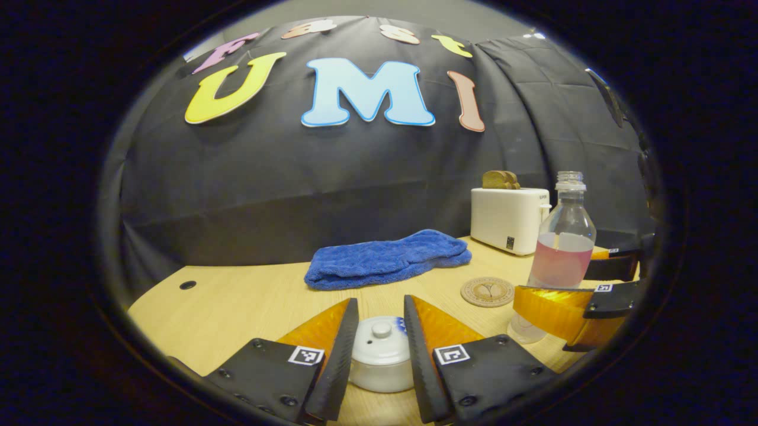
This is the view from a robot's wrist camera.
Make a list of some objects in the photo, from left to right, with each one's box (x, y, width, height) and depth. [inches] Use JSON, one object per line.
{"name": "blue letter M", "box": [301, 58, 134, 69], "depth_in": 18.6}
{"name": "blue towel", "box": [305, 229, 166, 61], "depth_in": 14.9}
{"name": "brown letter I", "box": [447, 71, 38, 61], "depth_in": 21.4}
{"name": "round wooden coaster", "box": [461, 277, 53, 31], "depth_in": 10.3}
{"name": "white toaster", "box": [471, 188, 80, 68], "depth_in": 14.8}

